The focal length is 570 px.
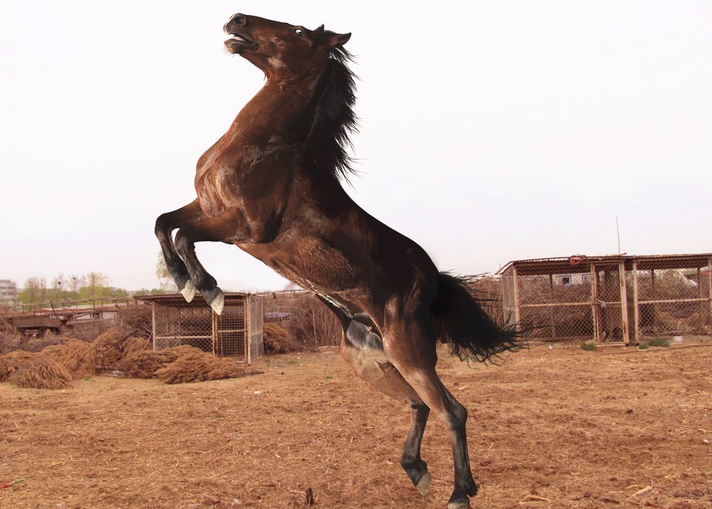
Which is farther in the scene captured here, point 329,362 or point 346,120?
point 329,362

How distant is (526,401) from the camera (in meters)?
8.36

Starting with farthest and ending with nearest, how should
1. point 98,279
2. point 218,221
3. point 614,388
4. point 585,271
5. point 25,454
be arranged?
point 98,279
point 585,271
point 614,388
point 25,454
point 218,221

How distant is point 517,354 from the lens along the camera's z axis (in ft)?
48.5

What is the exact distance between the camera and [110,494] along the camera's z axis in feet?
15.0

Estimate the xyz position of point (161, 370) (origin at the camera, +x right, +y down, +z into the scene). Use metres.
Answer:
(-4.45, 2.65, 12.92)

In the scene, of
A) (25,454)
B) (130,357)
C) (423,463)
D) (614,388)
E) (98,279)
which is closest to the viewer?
(423,463)

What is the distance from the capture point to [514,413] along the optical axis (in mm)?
7458

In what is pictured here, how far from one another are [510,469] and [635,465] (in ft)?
3.68

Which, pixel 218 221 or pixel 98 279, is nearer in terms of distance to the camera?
pixel 218 221

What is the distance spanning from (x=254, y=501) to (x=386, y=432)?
2.55m

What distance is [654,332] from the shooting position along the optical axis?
1835cm

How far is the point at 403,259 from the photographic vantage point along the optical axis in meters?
3.49

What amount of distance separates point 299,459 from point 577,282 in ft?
53.0

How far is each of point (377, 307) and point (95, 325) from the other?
17530mm

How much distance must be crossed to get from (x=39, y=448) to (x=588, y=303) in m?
13.2

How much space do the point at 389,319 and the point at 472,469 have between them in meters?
2.34

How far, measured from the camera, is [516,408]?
25.6 feet

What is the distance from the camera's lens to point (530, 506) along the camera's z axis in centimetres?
407

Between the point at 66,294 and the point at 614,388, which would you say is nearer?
the point at 614,388

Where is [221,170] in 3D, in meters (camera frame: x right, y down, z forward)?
(-0.70, -0.44, 2.95)

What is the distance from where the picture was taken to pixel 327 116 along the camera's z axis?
332 centimetres

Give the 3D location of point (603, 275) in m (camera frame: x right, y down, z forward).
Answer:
(8.08, 0.70, 18.80)
